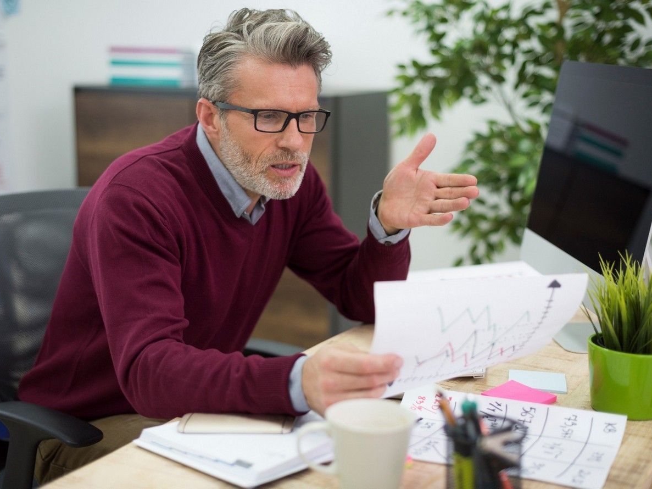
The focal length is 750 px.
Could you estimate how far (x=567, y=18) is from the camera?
2.31 m

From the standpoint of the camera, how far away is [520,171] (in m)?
2.13

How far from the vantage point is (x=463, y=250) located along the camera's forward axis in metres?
2.90

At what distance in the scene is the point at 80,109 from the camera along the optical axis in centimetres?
317

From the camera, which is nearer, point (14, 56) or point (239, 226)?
point (239, 226)

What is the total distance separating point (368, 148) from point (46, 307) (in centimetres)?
165

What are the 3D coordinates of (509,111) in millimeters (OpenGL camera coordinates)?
(583, 423, -2386)

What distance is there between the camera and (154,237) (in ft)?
3.87

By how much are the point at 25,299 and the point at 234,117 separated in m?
0.55

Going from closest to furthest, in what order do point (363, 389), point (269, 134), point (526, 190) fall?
1. point (363, 389)
2. point (269, 134)
3. point (526, 190)

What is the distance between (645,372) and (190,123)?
7.47ft

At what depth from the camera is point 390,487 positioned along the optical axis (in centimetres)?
75

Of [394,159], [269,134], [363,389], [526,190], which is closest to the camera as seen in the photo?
[363,389]

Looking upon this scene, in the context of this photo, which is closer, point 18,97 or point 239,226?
point 239,226

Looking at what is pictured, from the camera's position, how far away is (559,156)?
56.1 inches

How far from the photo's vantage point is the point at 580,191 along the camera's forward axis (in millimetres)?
1350

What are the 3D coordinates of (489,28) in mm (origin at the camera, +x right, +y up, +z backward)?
(475, 628, -2186)

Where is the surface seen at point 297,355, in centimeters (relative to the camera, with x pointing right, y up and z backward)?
(-4, -14, -95)

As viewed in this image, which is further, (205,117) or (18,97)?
(18,97)

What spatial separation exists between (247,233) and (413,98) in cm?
99

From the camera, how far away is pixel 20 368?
4.69 feet

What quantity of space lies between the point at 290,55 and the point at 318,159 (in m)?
1.44

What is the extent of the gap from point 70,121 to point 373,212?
8.44ft
